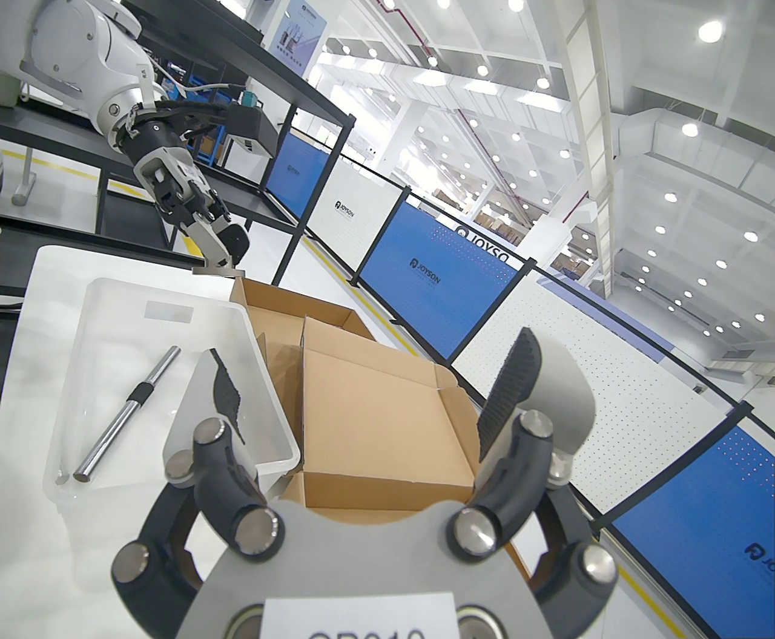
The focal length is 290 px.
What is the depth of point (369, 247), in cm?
333.0
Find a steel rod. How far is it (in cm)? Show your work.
Location: (123, 417)
Opposite edges: (78, 480), (174, 346)
Span in pixels = √((174 − 78)² + (480 − 346)²) = 165 px
Real span ≈ 19.5 cm
Distance = focal length × real span ÷ span in pixels = 290 × 19.5 ÷ 165 = 34.3 cm
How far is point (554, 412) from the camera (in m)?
0.07
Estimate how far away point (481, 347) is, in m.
2.30
